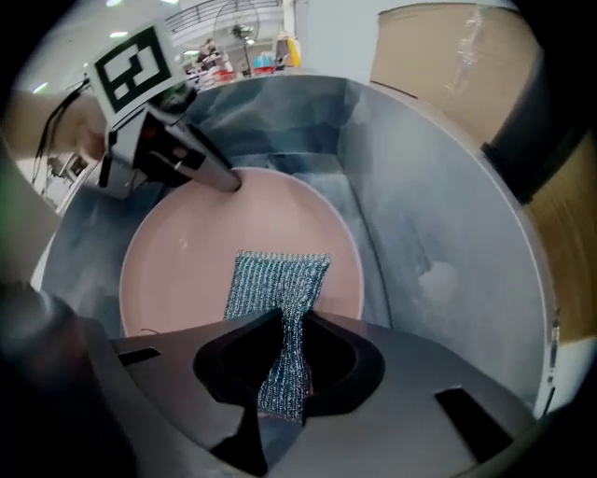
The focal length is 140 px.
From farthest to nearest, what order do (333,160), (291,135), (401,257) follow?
(333,160)
(291,135)
(401,257)

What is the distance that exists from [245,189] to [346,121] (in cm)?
17.6

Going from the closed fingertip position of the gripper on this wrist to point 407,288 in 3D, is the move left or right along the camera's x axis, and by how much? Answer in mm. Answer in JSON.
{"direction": "right", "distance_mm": 100}

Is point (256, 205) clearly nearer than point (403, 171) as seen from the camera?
No

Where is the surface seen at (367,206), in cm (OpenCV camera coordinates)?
(8.5, -3.6, 15.9)

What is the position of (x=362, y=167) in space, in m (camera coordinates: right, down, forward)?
(0.081, -0.085, 0.157)

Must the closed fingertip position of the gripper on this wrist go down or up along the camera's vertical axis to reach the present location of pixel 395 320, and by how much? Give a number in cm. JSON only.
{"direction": "down", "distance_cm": 2.8}

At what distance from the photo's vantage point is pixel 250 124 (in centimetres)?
17.4

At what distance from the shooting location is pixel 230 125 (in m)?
0.170

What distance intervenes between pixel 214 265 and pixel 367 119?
0.245 metres

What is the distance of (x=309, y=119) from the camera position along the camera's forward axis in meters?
0.175

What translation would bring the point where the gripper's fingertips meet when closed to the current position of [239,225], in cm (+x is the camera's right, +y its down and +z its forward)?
(-6.4, -6.6, 6.0)

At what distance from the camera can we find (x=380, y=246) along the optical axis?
0.139m

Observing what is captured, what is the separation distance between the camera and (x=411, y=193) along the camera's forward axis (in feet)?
0.286

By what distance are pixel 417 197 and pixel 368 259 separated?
8.8 cm

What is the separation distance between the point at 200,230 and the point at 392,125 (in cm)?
24.0

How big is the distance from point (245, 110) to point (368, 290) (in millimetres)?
280

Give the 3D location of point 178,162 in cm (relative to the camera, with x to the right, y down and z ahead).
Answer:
(-11.1, -6.9, 10.1)

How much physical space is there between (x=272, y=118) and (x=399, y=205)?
0.202 m

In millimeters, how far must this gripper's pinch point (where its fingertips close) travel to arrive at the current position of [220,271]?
97

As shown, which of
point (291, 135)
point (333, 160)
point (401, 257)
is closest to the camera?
point (401, 257)

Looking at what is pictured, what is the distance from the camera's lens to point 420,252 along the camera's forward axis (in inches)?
3.32

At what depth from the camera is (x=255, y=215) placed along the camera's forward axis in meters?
0.165

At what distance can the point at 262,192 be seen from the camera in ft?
0.523

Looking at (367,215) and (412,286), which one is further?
(367,215)

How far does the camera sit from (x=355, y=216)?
0.181m

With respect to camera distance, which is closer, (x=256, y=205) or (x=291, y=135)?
(x=256, y=205)
